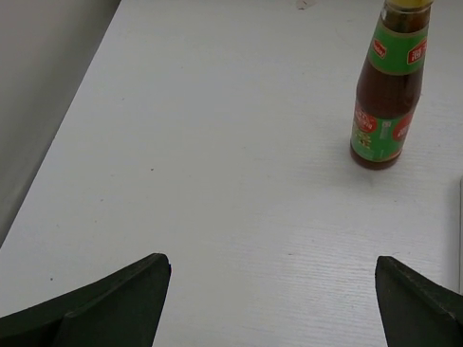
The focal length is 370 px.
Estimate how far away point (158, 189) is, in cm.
39.8
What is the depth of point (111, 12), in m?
0.56
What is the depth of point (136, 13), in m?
0.52
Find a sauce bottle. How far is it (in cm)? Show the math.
Pixel: (388, 92)
Endpoints: (362, 72), (422, 82)
Apparent size = √((422 − 362)² + (82 − 72)²) = 61 px
True size ≈ 4.7 cm
Depth = focal length × true size ÷ apparent size = 370 × 4.7 ÷ 61 = 28.5 cm
